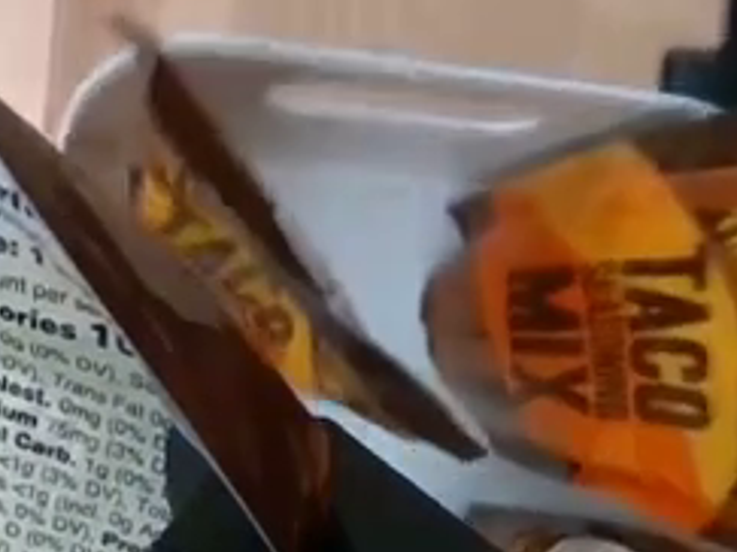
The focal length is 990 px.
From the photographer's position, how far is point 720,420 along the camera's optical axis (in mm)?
193

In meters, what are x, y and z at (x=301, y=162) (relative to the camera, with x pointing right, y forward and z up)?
(-0.018, 0.257, 0.029)

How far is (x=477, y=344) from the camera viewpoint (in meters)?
0.244

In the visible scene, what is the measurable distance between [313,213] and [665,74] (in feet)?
0.355

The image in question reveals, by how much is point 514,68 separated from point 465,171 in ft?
0.110

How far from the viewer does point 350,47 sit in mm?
264

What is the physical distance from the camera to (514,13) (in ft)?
0.916

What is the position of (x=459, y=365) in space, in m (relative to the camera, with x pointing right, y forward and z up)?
(0.021, 0.251, -0.022)

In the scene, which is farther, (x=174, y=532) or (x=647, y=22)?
(x=647, y=22)

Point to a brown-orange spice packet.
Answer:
[37, 398]

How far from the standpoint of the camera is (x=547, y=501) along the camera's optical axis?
23.9cm

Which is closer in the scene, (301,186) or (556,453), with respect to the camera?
(556,453)

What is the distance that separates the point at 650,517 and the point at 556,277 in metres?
0.052

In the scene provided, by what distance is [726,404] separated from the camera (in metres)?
0.191

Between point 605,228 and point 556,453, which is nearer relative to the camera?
point 605,228

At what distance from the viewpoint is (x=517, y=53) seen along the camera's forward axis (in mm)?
279

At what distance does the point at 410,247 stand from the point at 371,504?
185 millimetres

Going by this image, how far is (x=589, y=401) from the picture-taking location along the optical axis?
0.216 m
